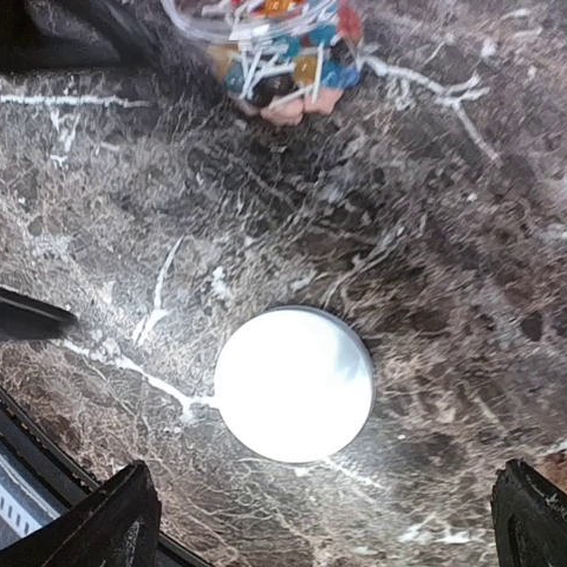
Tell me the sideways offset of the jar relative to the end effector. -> 2.2cm to the left
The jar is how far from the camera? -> about 17.6cm
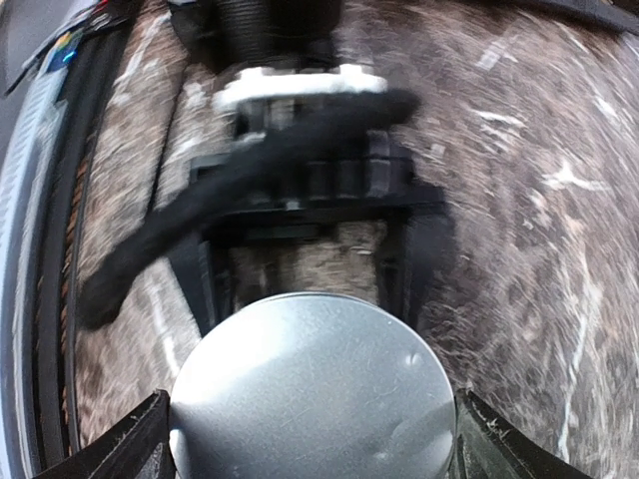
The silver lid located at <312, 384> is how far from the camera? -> about 8.6cm
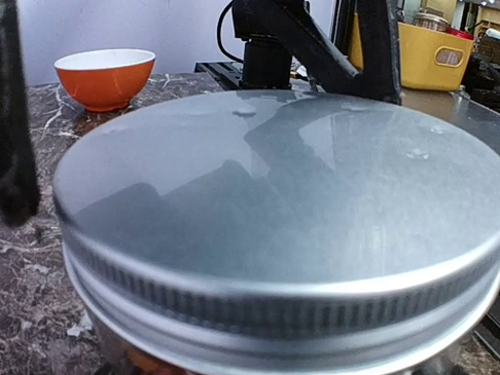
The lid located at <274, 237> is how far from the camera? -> about 4.0cm
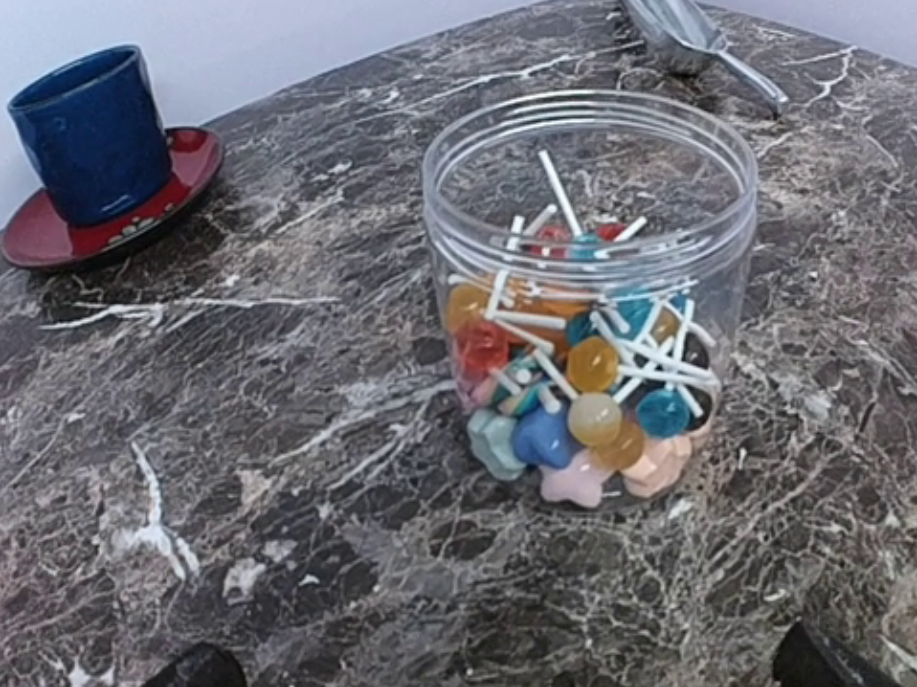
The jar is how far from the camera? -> about 14.7cm
